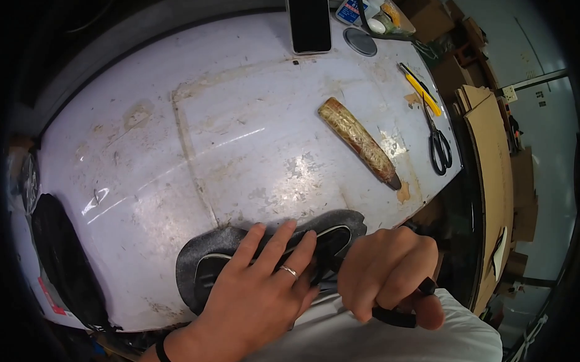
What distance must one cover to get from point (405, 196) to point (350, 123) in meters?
0.172

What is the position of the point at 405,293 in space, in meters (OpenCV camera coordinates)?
(0.081, 0.081, 0.100)

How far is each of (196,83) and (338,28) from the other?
299mm

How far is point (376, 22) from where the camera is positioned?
12.16 inches

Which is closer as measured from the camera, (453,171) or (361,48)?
(361,48)

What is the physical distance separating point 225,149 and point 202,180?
1.96 inches

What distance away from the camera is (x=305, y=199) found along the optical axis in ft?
0.846

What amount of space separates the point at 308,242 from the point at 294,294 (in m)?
0.062

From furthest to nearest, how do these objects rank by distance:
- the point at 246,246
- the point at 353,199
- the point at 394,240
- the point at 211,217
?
the point at 353,199 > the point at 211,217 > the point at 246,246 > the point at 394,240

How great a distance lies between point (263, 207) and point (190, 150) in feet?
0.404

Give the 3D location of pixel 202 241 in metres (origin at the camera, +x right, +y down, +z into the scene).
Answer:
(-0.106, 0.073, 0.207)

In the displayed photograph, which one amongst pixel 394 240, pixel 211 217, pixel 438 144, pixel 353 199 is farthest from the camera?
pixel 438 144

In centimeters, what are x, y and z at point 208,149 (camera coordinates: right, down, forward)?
(-10.6, -4.0, 23.0)

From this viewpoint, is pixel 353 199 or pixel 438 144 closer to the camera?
pixel 353 199

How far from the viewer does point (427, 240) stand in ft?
0.406

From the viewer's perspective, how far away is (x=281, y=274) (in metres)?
0.168

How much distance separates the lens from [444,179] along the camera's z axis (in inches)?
13.61

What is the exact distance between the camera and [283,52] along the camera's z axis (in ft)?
0.859

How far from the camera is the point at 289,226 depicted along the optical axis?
222 mm

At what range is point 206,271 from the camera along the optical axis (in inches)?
7.92

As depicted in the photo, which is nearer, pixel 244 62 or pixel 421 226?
pixel 244 62

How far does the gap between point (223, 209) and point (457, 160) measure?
565 millimetres

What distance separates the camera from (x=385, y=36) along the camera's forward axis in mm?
317
